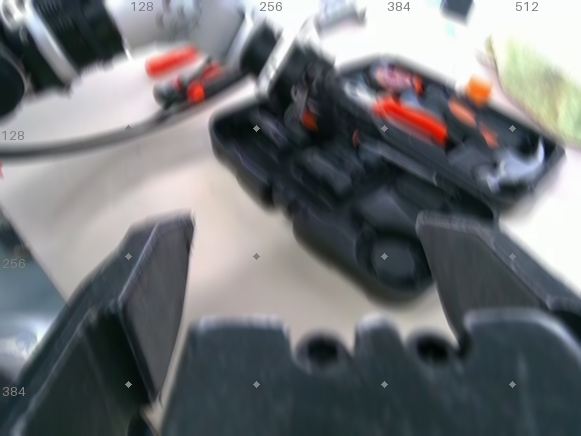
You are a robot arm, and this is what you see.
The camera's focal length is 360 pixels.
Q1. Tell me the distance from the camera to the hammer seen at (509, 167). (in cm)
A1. 33.7cm.

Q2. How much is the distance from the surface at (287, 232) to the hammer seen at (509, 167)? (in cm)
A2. 22.0cm.

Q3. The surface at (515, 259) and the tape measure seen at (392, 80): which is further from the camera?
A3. The tape measure seen at (392, 80).

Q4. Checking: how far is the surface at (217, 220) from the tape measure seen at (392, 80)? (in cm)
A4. 28.3cm.

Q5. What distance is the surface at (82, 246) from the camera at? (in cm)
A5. 25.8cm.

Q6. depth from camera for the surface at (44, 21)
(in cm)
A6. 21.7cm.

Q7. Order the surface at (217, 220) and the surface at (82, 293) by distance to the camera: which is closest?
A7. The surface at (82, 293).

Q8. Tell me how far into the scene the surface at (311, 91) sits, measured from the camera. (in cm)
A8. 30.0cm.

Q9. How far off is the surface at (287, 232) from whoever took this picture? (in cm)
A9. 28.3cm.

